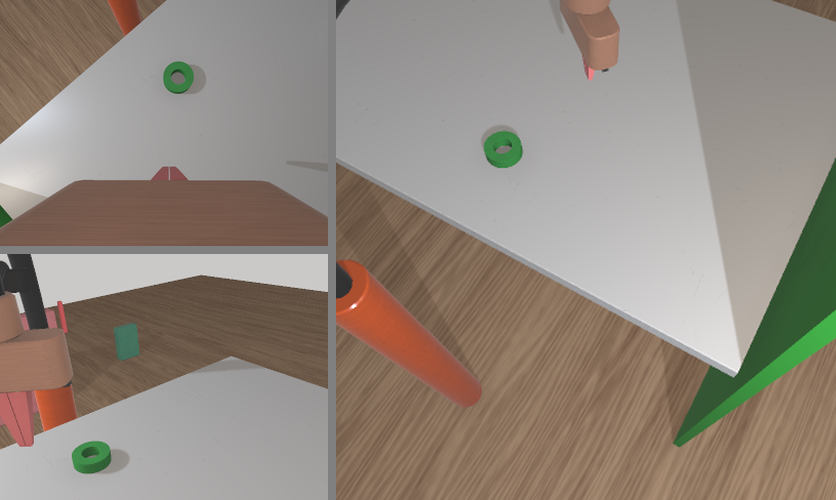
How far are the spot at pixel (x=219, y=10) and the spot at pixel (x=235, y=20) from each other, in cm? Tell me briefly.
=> My estimate is 4.1 cm.
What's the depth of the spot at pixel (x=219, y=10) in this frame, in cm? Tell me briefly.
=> Close to 30.3 cm.
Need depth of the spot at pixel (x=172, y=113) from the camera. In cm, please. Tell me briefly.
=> 30.7 cm, roughly.
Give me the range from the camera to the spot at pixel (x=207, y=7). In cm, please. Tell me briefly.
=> Its depth is about 30.3 cm.
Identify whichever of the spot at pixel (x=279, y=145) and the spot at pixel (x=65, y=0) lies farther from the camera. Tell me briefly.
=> I'd go with the spot at pixel (x=65, y=0).
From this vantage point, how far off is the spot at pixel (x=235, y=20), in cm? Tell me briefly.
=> 30.3 cm.
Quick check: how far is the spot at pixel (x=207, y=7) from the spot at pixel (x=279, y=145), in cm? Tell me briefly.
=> Estimated: 34.7 cm.
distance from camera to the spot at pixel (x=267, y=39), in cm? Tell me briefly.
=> Approximately 30.3 cm.
